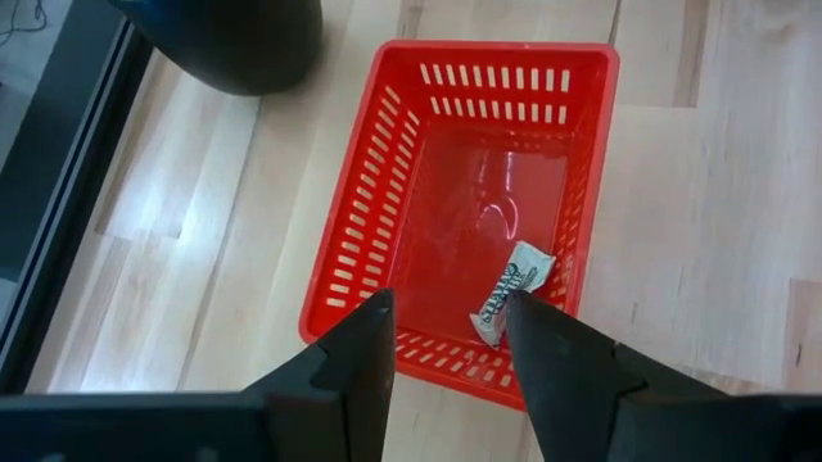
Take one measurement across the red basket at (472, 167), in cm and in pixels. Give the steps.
Physical size ≈ 15.1 cm
Opposite edges: (420, 378), (514, 44)
Apparent size = √((514 − 420)² + (378 − 44)²) = 347 px
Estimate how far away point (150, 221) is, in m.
0.30
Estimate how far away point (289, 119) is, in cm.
28.7
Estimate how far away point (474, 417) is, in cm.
20.7
